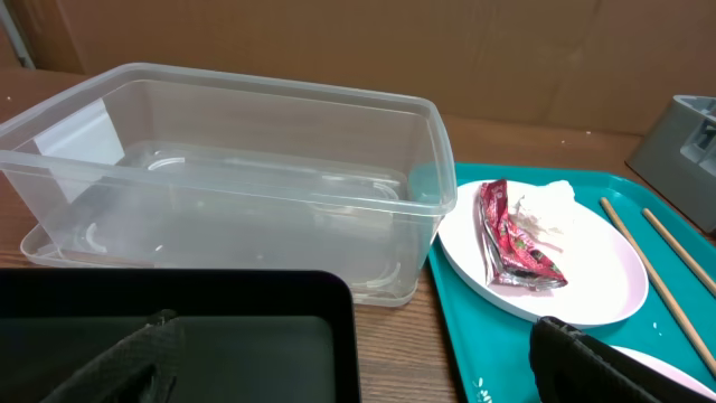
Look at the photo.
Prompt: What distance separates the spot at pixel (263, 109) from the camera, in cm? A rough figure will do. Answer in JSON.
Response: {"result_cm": 38}

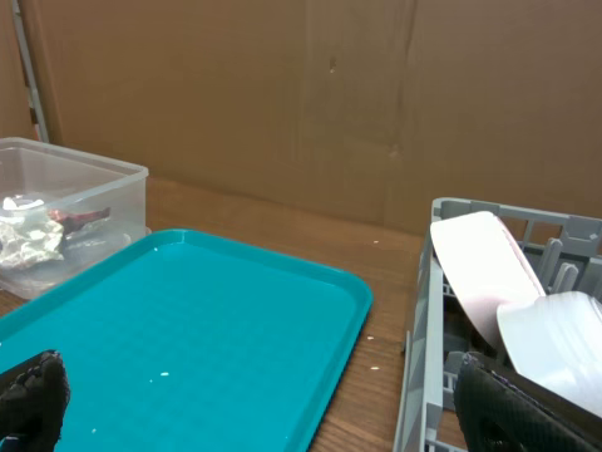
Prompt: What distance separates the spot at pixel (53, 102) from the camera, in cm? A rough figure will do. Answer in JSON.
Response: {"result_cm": 88}

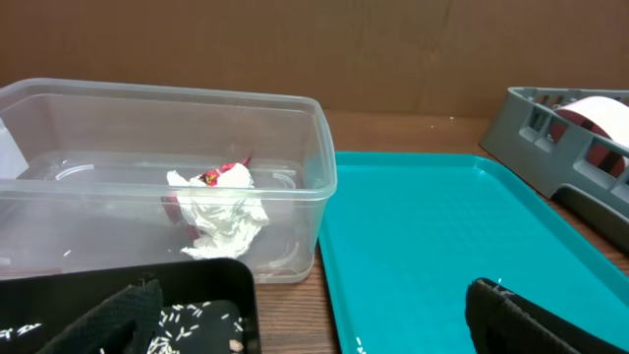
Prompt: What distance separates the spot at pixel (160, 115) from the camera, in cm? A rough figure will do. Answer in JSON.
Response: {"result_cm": 36}

